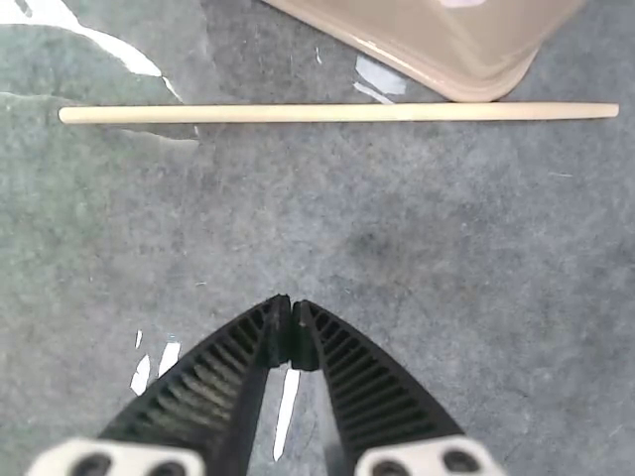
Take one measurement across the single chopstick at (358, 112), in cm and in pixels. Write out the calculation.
Actual size ≈ 19.9 cm
Edge pixels: (59, 115), (618, 110)
Size in pixels = sqrt((618 - 59)^2 + (115 - 110)^2) = 559 px
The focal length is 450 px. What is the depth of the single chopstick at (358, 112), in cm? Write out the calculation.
Distance = focal length * actual size / size in pixels = 450 * 19.9 / 559 = 16.0 cm
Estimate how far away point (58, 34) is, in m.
0.171
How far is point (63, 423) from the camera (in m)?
0.172
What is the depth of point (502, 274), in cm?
15.6
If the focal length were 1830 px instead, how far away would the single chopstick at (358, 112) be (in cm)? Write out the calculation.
Distance = focal length * actual size / size in pixels = 1830 * 19.9 / 559 = 65.1 cm
